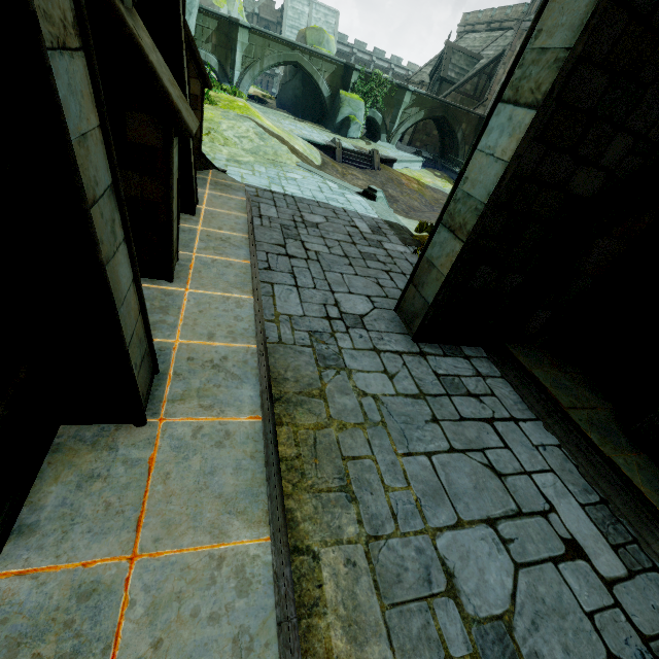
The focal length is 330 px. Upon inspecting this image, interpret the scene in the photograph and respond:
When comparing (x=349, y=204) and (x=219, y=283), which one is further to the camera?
(x=349, y=204)

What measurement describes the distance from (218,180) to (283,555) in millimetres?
8982

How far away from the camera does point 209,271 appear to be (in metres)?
5.30

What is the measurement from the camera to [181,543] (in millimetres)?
2383

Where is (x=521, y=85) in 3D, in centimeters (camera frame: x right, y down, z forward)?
(243, -309, 418)

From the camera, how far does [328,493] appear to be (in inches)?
129

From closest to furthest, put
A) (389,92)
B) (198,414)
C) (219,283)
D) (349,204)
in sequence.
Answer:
(198,414) < (219,283) < (349,204) < (389,92)

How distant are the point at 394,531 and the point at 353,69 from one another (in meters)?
33.8

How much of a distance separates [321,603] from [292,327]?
3.47 metres

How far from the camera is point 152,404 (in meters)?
3.18

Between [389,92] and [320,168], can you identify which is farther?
[389,92]

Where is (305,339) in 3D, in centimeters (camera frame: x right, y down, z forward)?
(-38, 15, 511)

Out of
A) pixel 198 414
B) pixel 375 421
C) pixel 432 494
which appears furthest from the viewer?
pixel 375 421

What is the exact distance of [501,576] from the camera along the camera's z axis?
10.2 feet

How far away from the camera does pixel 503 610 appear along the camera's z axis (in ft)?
9.51

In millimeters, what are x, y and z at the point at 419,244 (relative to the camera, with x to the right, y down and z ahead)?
(2852, -2689, 10430)

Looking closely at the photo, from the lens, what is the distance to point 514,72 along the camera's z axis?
430 cm

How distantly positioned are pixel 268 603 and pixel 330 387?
248 centimetres

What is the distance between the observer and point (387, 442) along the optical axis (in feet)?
13.1

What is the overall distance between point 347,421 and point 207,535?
2.00m

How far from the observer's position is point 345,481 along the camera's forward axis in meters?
3.44

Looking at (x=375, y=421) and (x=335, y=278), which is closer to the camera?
(x=375, y=421)

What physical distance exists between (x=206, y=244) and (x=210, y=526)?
4.79 m
